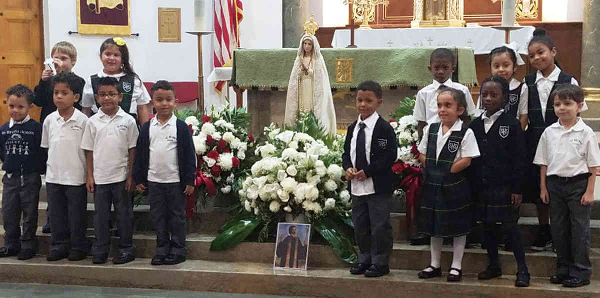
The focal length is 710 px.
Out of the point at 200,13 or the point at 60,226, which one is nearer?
the point at 60,226

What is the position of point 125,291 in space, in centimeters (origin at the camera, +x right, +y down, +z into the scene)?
(-113, 92, 463)

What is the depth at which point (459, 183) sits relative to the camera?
4164 millimetres

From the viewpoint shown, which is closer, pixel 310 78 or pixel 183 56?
pixel 310 78

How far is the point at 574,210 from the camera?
13.3ft

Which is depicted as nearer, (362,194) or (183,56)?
(362,194)

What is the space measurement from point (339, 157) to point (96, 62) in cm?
538

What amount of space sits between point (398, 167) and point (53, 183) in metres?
2.32

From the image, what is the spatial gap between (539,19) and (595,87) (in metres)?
1.84

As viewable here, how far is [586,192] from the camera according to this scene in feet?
13.1

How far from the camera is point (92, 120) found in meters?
4.77

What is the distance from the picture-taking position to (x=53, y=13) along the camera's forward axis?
29.6ft

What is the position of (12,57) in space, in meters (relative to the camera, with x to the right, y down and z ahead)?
(-3.56, -1.14, 8.86)

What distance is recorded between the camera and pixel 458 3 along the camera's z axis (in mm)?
8586

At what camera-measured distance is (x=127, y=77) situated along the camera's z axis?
507 centimetres

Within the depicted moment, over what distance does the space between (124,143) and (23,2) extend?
509 centimetres

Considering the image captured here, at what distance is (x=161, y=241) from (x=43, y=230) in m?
1.09

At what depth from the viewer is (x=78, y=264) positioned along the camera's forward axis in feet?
15.8

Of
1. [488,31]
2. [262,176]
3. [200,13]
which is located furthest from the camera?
[488,31]

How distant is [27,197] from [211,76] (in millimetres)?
2581

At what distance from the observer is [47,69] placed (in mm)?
5289

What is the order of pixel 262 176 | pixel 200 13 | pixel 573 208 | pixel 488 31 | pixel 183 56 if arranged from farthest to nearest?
pixel 183 56, pixel 488 31, pixel 200 13, pixel 262 176, pixel 573 208

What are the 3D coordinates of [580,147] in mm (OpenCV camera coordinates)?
(1584, -10, 4031)
